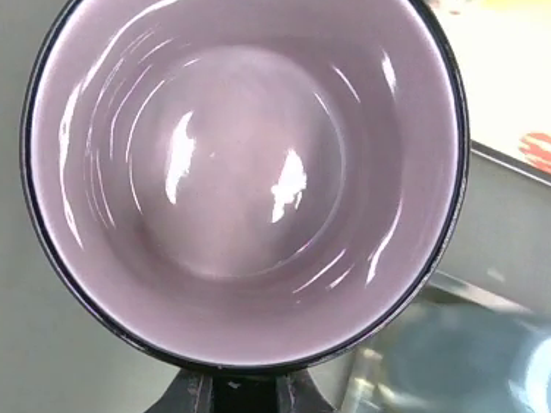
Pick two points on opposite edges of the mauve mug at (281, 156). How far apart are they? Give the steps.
Physical size ≈ 8.7 cm
Edges: (21, 156), (466, 156)
Size in pixels = 466 - 21 = 445 px
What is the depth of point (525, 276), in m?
0.415
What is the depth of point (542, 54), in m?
0.415
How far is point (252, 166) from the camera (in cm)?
13.9
